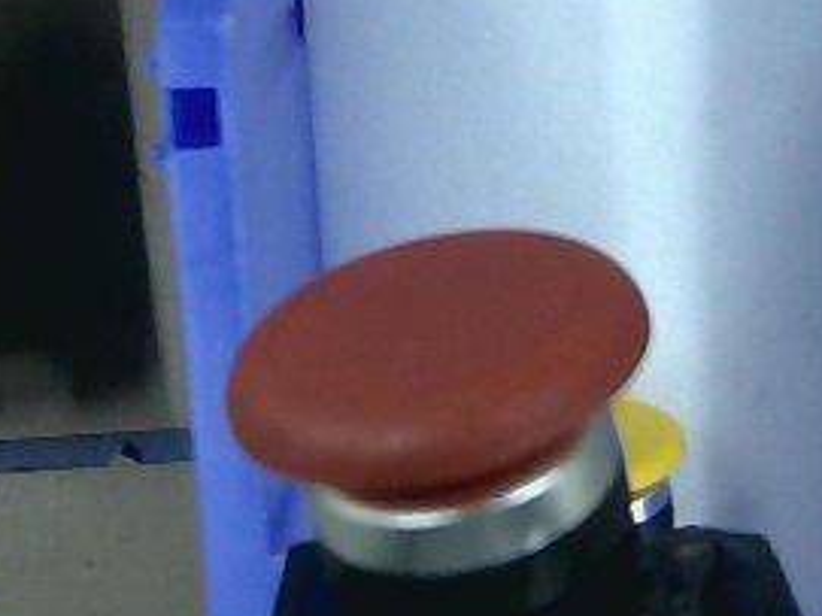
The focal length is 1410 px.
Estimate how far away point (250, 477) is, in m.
0.240
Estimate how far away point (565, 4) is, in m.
0.331
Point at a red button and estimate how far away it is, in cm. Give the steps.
Location: (444, 365)
Endpoints: (235, 423), (647, 320)
Size in pixels = sqrt((647 - 235)^2 + (423 - 320)^2) = 425 px
True size ≈ 4.1 cm
Depth = focal length * true size / size in pixels = 1410 * 4.1 / 425 = 13.6 cm
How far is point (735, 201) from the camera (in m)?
0.341
